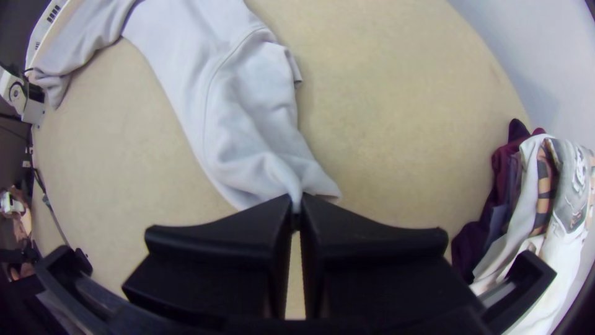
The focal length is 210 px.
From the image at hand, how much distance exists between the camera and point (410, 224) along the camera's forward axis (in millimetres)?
199

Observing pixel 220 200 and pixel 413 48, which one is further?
pixel 413 48

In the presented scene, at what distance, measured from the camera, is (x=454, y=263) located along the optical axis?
193mm

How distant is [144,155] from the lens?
19.1cm

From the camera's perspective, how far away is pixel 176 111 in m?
0.179

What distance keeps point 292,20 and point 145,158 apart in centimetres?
22.4

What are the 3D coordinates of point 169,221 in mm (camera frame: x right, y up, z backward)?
(-138, -84, -186)

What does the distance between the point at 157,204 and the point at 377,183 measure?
234 millimetres

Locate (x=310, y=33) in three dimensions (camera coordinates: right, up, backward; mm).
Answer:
(13, 120, -212)

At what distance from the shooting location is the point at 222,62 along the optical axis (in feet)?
0.550

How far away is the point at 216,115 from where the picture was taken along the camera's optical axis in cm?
15.0

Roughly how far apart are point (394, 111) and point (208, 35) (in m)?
0.206

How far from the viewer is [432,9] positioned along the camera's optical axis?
0.754ft

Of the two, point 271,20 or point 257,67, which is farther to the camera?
point 271,20

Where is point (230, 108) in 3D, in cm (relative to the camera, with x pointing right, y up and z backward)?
(-5.0, 2.5, -15.1)

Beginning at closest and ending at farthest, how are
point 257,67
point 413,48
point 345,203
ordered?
point 257,67 < point 345,203 < point 413,48

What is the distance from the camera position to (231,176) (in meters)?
0.137

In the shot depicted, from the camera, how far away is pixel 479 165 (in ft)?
0.690

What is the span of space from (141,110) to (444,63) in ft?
1.250

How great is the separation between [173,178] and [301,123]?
143mm

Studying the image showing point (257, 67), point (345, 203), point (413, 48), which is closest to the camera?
point (257, 67)

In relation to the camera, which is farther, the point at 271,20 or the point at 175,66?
the point at 271,20

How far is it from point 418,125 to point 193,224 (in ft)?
0.859
